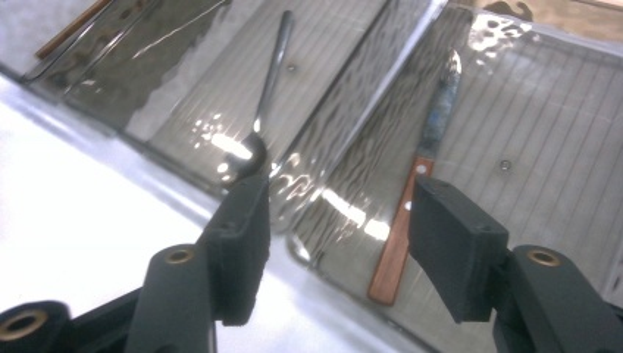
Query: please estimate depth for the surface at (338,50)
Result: about 27.9 cm
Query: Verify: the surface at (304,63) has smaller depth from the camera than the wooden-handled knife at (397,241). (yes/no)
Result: no
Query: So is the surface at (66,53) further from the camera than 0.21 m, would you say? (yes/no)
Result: yes
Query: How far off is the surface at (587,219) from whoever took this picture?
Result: about 19.8 cm
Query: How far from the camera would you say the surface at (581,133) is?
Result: about 22.0 cm
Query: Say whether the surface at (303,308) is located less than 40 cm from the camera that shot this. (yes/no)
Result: yes
